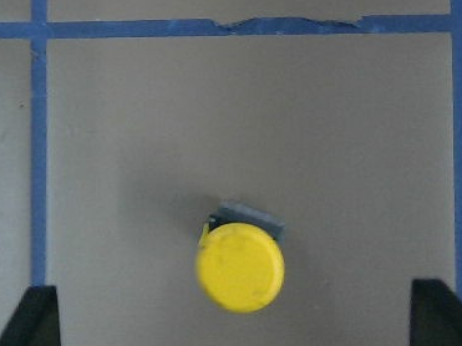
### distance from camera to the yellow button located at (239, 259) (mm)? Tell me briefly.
Somewhere near 271 mm.

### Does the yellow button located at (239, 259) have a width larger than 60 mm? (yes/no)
No.

